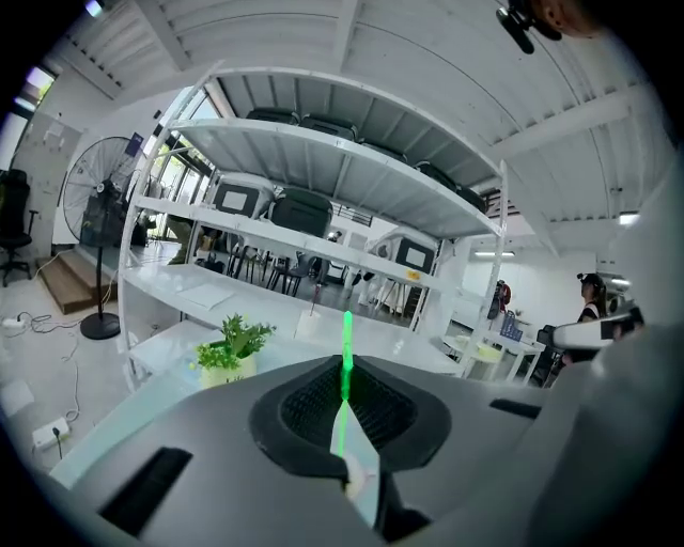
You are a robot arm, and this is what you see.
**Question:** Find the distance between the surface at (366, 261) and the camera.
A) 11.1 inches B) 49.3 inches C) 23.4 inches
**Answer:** C

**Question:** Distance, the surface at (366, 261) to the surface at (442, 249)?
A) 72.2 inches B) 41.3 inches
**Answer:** B

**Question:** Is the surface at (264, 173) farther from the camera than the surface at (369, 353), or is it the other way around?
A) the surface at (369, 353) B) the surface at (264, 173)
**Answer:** B

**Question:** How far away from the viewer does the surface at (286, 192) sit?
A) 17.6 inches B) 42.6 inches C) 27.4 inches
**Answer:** C

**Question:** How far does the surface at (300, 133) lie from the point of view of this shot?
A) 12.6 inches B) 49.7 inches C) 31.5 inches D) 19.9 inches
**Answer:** D

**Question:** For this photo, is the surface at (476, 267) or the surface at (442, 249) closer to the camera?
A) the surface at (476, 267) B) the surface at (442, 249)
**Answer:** B

